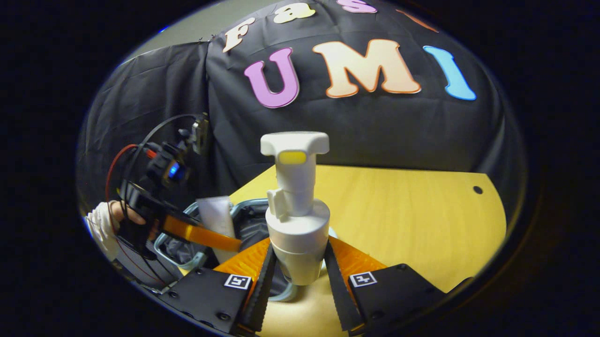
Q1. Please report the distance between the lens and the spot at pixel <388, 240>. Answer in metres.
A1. 0.295m.

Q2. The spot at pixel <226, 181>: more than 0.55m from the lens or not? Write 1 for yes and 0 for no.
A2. 1

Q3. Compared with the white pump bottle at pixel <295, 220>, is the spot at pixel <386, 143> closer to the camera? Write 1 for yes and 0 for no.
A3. 0

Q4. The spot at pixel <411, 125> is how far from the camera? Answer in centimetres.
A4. 45.2cm.

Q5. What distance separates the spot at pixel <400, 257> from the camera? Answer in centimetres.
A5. Approximately 23.8cm.

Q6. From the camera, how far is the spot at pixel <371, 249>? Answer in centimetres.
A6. It's about 28.7cm away.

